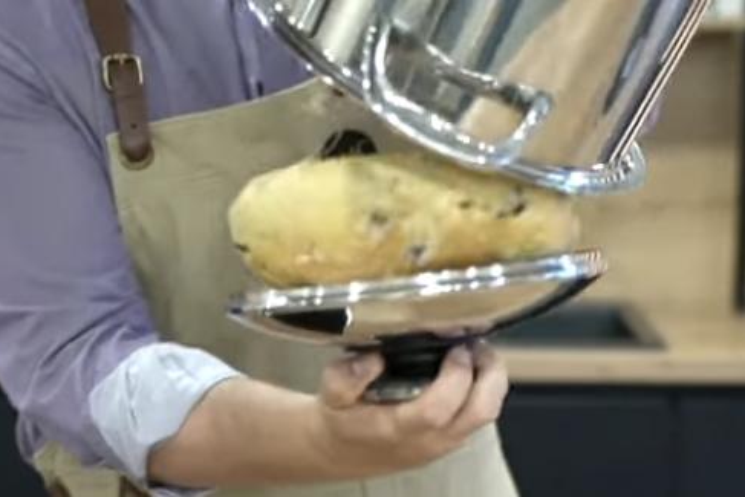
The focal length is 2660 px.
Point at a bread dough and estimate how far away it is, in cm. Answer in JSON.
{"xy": [392, 220], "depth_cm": 180.6}
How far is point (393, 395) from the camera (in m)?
1.924
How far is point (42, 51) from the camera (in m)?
2.287
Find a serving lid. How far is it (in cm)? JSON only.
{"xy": [419, 302], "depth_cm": 178.4}
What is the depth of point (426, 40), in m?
1.809
